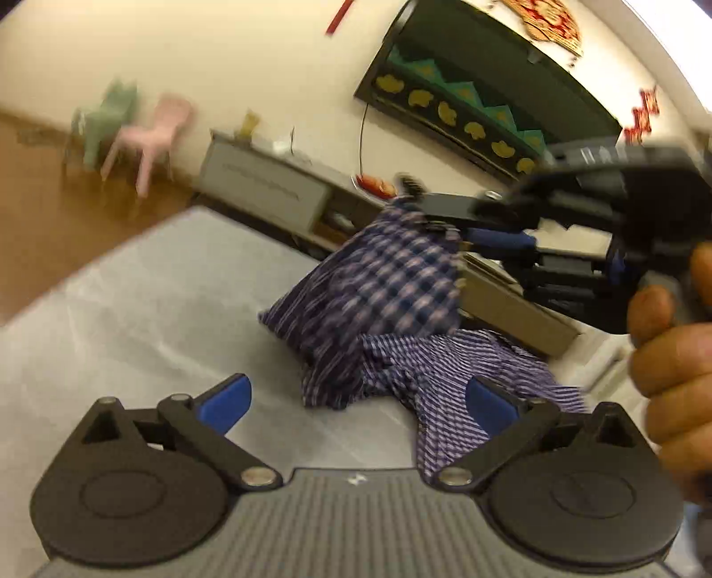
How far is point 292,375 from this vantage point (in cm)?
33.6

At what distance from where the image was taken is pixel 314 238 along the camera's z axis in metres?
1.518

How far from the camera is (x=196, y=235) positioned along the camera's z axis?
461 millimetres

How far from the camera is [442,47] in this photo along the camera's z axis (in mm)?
1256

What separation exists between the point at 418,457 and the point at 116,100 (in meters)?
2.270

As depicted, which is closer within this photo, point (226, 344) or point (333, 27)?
point (226, 344)

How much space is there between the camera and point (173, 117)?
1480 millimetres

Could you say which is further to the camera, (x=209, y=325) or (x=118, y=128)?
(x=118, y=128)

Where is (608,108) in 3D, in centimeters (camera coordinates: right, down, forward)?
(152.0, -120.1, 134.4)

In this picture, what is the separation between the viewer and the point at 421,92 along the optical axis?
4.559 feet

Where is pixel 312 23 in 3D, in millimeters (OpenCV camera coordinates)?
(-236, -1454, 1264)

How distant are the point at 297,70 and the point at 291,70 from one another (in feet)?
0.111

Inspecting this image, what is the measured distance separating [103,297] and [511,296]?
1673 millimetres

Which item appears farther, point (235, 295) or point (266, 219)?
point (266, 219)

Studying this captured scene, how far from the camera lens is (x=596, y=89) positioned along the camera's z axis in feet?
4.259

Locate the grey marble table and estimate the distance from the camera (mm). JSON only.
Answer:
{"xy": [147, 303], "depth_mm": 308}

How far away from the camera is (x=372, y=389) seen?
1.197 feet

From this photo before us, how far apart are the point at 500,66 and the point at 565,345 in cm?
159.2
